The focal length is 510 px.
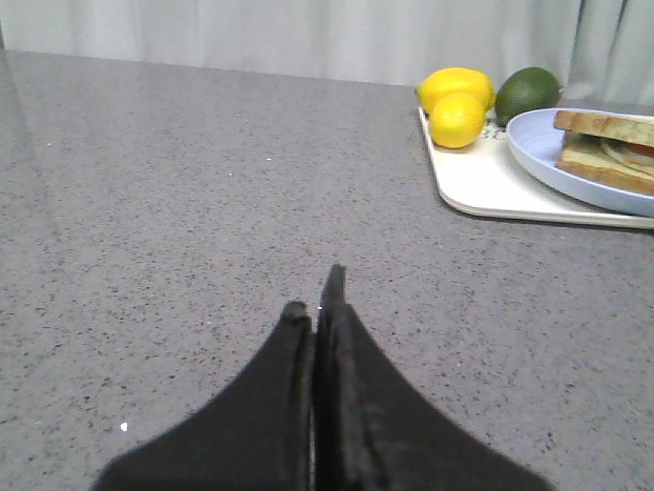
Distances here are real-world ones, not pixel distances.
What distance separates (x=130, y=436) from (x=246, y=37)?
23.39 inches

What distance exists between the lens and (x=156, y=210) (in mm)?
424

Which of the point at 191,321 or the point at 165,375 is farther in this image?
the point at 191,321

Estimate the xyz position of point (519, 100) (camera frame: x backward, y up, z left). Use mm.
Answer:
(-589, 166, -220)

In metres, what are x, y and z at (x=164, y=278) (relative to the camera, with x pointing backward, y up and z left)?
(-0.356, -0.022, 0.112)

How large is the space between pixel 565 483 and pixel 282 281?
0.657ft

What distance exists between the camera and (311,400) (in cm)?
10.7

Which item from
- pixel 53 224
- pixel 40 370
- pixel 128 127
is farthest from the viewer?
pixel 128 127

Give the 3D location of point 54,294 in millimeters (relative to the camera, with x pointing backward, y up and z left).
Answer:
(-335, -32, 176)

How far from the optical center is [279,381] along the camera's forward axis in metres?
0.084

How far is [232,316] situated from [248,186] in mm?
171

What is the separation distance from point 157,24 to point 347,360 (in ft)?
2.409

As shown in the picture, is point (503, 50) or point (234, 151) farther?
point (503, 50)

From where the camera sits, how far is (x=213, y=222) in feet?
1.367

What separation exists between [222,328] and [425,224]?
198 mm

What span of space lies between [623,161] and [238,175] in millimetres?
361

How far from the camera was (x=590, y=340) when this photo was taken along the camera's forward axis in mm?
334

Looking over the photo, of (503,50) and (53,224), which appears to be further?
(503,50)

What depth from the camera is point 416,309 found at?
13.61 inches

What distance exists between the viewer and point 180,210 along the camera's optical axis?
0.426m

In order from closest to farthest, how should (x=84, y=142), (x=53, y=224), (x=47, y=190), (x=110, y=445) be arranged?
(x=110, y=445)
(x=53, y=224)
(x=47, y=190)
(x=84, y=142)

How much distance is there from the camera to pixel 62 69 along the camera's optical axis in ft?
2.284

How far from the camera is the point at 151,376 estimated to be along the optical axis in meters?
0.287
